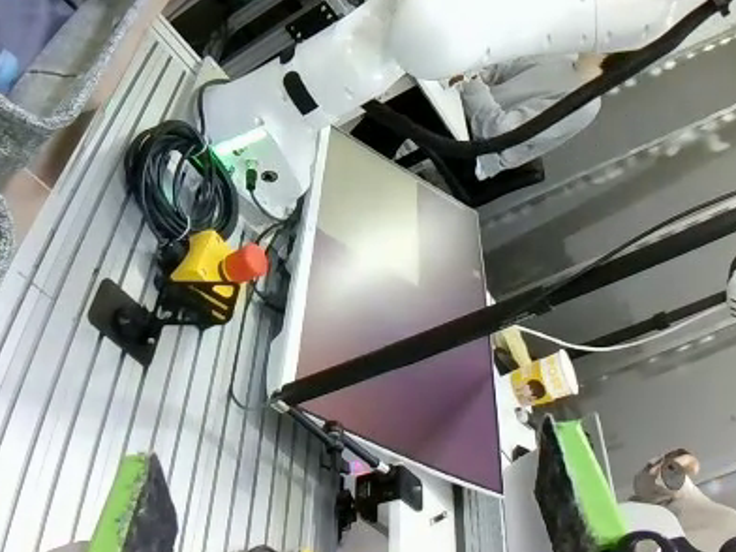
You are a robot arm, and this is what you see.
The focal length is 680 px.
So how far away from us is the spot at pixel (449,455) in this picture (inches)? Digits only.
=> 35.5
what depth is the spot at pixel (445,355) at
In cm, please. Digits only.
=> 101.1
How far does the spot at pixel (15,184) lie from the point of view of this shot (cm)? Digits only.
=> 40.8
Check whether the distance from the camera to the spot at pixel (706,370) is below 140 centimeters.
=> No.
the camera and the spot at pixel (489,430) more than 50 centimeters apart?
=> Yes.
